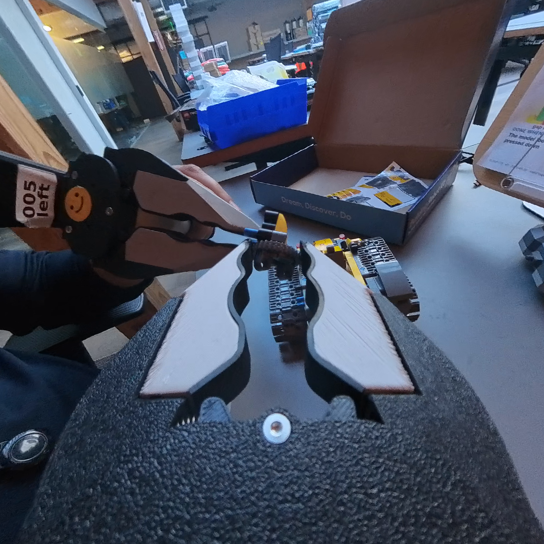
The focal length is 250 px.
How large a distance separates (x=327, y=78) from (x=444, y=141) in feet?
1.001

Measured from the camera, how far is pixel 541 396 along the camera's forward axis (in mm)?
199

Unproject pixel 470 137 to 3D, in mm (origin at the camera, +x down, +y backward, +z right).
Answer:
(-326, -581, 479)

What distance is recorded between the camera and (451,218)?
1.262 feet

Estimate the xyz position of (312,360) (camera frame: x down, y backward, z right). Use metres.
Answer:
(0.025, -0.072, 0.012)

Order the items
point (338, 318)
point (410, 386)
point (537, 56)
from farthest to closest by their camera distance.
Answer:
point (537, 56) → point (338, 318) → point (410, 386)

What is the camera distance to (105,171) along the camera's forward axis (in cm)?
17.6

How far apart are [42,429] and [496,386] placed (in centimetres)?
41.3

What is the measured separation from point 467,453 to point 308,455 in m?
0.034

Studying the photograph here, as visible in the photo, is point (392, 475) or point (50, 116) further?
point (50, 116)

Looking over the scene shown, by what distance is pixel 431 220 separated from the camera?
393mm

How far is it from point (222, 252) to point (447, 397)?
131 mm

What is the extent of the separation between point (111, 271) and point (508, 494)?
0.726 feet

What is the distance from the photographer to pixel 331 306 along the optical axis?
8.9 cm

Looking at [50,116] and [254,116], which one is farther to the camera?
[50,116]

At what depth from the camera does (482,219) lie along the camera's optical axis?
0.367 m

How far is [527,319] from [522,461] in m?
0.139

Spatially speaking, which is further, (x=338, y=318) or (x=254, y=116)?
(x=254, y=116)

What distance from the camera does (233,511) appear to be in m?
0.041

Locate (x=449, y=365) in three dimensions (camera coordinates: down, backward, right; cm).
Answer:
(2.6, -6.9, 5.0)

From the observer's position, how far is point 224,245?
15.8 centimetres

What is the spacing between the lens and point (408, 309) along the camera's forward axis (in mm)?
241

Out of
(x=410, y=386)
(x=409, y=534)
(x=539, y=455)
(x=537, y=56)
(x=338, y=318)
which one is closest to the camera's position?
(x=409, y=534)
